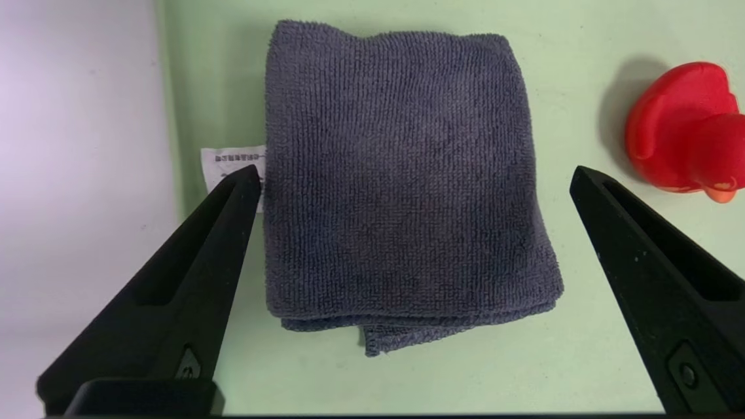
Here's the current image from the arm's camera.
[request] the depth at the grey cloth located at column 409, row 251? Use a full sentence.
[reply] The grey cloth located at column 409, row 251 appears at a camera distance of 0.132 m.
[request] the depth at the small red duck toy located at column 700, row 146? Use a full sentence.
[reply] The small red duck toy located at column 700, row 146 appears at a camera distance of 0.150 m.
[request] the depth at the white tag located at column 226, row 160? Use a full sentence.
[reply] The white tag located at column 226, row 160 appears at a camera distance of 0.159 m.
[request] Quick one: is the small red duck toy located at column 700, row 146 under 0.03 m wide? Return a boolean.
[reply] False
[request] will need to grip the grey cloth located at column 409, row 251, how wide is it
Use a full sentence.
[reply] To fit around the grey cloth located at column 409, row 251, the fingers should spread 0.085 m.
